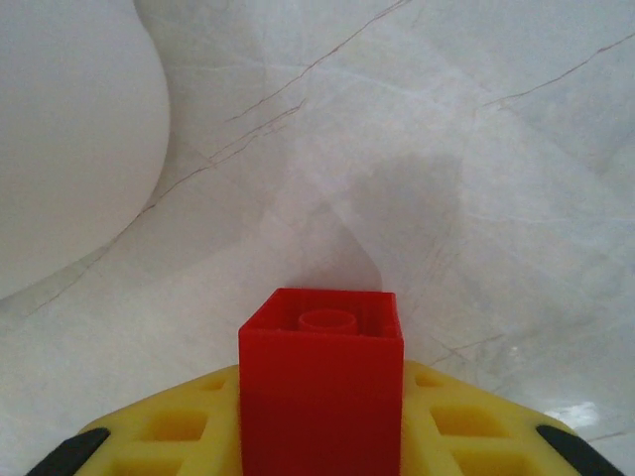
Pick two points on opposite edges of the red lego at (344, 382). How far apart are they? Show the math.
Actual size: about 2.9 cm
Endpoints: (240, 382), (402, 382)
Size in the image = 402 - 240 = 162 px
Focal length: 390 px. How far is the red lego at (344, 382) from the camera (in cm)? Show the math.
Depth = focal length * actual size / size in the image = 390 * 2.9 / 162 = 7.0 cm
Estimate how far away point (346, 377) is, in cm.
6.8
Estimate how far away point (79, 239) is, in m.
0.09
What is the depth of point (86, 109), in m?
0.07
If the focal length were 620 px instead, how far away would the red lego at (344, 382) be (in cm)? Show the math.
Depth = focal length * actual size / size in the image = 620 * 2.9 / 162 = 11.1 cm
